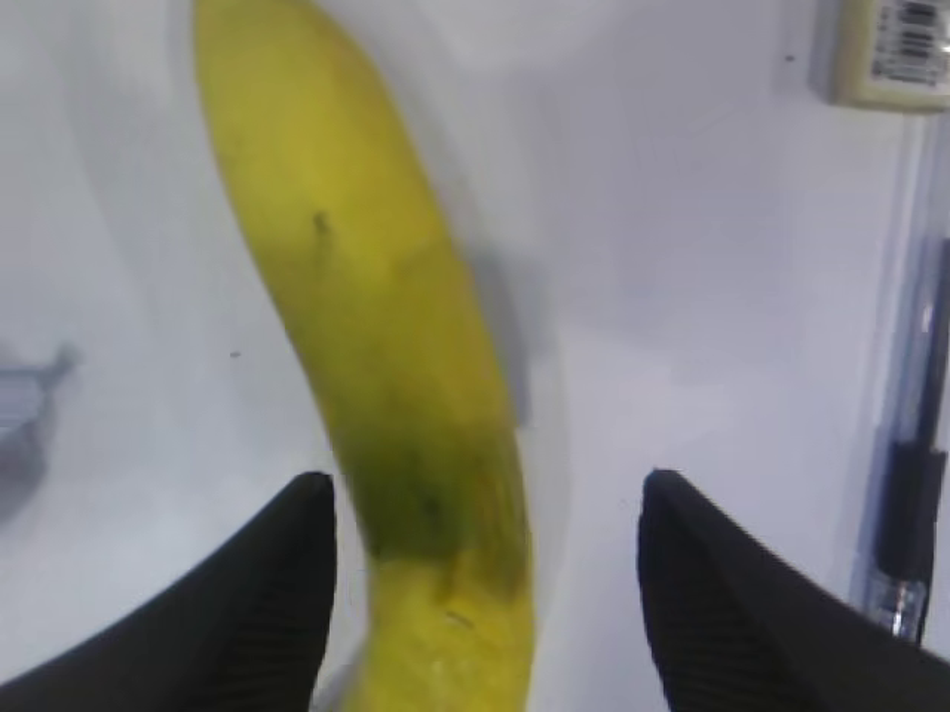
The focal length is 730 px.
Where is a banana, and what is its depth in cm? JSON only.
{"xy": [367, 281], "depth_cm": 11.4}
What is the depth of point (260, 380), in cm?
15.3
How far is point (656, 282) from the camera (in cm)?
15.6
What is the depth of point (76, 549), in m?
0.156
